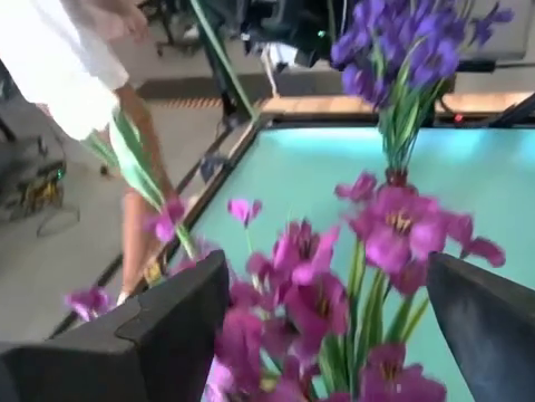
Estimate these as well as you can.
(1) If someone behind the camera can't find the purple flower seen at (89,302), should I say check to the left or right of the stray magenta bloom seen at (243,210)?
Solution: left
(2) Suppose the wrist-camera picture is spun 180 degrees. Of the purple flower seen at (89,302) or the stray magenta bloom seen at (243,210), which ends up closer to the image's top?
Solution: the purple flower
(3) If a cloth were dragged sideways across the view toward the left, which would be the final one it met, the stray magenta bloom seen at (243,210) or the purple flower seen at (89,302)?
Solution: the purple flower
